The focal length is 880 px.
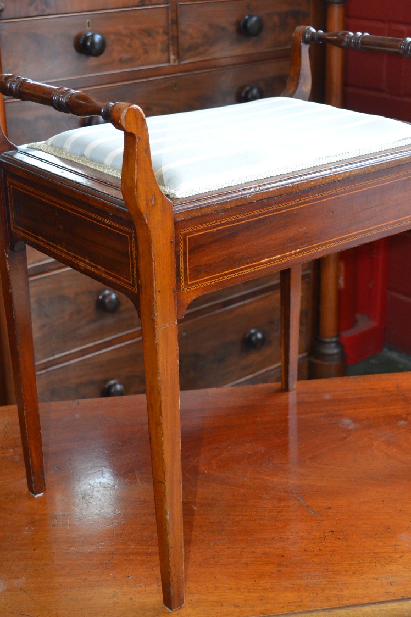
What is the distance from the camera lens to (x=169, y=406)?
0.97m

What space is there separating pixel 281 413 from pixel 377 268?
1007 mm

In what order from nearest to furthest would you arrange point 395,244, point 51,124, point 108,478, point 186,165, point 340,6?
point 186,165 → point 108,478 → point 51,124 → point 340,6 → point 395,244

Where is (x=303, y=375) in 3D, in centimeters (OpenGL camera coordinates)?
(25, -17, -228)

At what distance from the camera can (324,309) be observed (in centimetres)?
220

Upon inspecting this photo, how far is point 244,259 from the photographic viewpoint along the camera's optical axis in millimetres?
1010

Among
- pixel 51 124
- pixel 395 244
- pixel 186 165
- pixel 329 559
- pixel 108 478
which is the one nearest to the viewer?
pixel 186 165

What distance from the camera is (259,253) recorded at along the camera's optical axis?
1020 mm

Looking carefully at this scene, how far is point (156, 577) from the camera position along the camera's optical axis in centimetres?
113

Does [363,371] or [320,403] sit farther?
[363,371]

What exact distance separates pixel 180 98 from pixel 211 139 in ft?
2.48

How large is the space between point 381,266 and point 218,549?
4.54ft

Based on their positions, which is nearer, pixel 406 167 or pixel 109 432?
pixel 406 167

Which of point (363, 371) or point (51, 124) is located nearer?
point (51, 124)

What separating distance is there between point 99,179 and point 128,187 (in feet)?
0.52

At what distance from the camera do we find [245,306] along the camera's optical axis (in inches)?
80.4

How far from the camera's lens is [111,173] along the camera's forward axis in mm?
1026

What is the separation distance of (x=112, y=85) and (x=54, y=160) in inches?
24.6

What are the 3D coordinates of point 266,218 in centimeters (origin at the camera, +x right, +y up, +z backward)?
(7, 10, -101)

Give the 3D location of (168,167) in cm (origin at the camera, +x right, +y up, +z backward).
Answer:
(-4, 16, -96)

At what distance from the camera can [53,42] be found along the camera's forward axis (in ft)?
5.16

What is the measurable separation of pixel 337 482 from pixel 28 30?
0.93 m

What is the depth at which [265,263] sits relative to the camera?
1.03 metres
